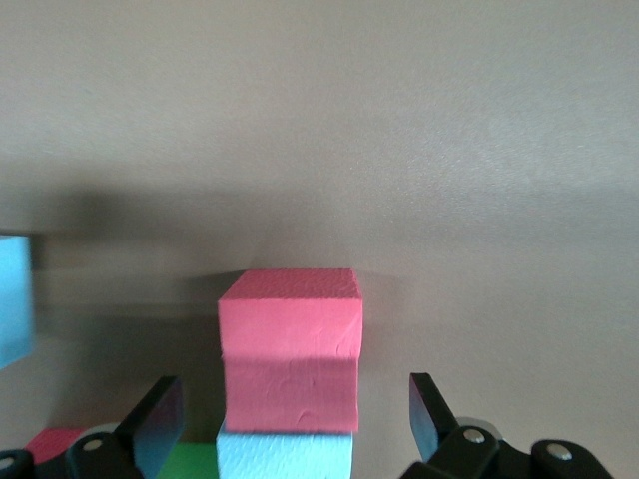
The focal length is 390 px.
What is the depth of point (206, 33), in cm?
19.9
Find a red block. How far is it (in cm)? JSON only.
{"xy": [290, 343], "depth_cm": 15.3}
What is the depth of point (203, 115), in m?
0.204
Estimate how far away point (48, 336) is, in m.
0.224
